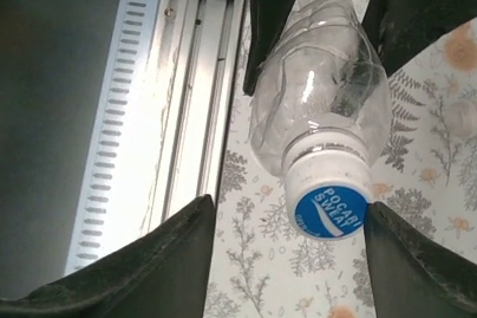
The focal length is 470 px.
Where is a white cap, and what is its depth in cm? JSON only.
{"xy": [327, 182], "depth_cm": 14.3}
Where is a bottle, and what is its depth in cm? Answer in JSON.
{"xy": [321, 104], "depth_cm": 17.3}
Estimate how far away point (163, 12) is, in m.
0.499
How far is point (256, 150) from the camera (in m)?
0.194
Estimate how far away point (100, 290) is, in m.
0.076
